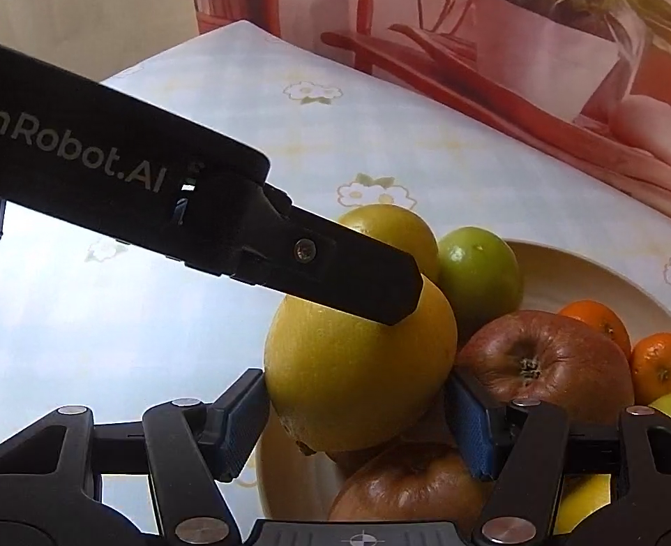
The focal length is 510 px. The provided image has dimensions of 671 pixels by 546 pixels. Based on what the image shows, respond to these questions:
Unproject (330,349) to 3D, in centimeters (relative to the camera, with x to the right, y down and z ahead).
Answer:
(-0.1, 1.8, 12.1)

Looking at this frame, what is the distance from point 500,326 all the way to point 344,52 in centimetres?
47.0

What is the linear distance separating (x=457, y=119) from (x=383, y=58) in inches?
7.64

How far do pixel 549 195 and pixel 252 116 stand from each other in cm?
21.8

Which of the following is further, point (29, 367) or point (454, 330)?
point (29, 367)

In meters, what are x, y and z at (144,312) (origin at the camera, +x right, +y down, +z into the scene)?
(-0.097, 0.020, 0.253)

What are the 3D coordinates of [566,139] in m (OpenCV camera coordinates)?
(0.199, -0.114, 0.410)

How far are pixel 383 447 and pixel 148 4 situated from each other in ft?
3.112

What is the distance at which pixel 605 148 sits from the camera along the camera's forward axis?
388mm

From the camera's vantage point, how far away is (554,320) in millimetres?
164

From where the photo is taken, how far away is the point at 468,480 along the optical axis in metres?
0.122

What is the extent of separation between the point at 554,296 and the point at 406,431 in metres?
0.135

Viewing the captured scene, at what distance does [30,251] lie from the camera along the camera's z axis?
0.286m

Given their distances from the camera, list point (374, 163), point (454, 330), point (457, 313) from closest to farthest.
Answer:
point (454, 330) < point (457, 313) < point (374, 163)

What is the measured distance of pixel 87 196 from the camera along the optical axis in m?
0.065

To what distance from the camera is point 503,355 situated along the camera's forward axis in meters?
0.161

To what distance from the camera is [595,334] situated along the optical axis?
159 mm

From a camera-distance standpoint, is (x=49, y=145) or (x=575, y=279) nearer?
(x=49, y=145)

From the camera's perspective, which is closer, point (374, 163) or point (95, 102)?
point (95, 102)

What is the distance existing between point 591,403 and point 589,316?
66 mm

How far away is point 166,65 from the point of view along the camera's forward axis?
0.446 metres

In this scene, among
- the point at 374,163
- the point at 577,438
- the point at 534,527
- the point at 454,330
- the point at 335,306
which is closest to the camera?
the point at 534,527

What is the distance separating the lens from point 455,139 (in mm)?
348
